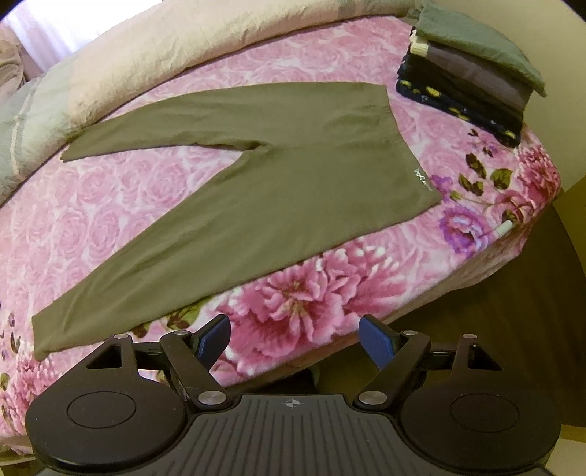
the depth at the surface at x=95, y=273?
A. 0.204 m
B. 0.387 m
B.
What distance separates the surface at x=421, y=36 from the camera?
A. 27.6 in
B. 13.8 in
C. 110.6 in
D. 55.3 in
B.
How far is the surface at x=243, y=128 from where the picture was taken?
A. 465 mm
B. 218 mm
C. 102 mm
A.
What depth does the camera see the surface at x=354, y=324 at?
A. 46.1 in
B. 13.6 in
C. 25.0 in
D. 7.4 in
B.
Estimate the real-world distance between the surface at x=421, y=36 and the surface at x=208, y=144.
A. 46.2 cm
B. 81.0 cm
A.
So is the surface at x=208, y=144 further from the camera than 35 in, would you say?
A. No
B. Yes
A.
